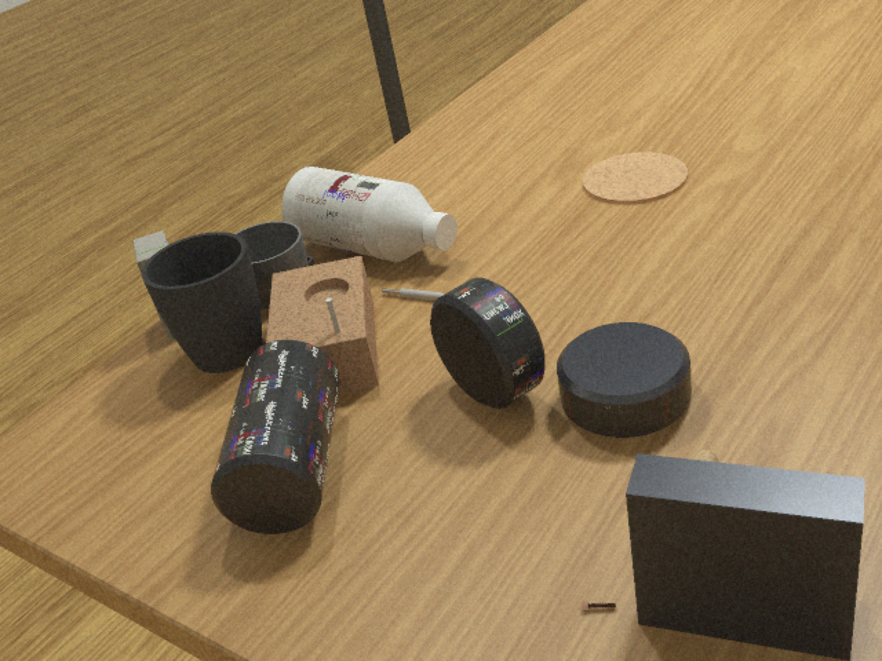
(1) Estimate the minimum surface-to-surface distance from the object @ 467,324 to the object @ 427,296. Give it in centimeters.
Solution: around 8.7 centimeters
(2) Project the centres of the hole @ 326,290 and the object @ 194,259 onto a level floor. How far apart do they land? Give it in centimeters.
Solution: around 9.1 centimeters
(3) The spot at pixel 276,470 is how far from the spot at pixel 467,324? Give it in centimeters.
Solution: around 15.2 centimeters
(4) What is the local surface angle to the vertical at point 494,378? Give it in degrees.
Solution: around 0 degrees
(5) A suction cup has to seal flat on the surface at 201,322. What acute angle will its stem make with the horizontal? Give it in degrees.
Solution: around 6 degrees
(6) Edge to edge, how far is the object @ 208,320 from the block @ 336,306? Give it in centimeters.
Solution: around 1.0 centimeters
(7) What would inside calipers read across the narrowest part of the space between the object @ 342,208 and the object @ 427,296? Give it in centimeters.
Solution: around 3.2 centimeters
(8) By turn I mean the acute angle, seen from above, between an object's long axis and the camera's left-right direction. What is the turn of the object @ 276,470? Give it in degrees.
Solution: around 89 degrees
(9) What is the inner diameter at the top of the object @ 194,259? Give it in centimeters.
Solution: around 7.2 centimeters
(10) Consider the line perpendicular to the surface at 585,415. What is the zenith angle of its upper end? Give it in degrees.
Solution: around 90 degrees
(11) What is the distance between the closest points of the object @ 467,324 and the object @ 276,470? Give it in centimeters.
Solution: around 6.9 centimeters
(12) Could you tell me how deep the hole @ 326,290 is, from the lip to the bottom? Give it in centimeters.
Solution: around 0.8 centimeters
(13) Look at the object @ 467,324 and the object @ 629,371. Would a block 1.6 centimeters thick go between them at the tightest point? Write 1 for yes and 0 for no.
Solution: 0
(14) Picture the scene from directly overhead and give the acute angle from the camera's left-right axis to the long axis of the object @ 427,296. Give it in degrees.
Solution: around 25 degrees
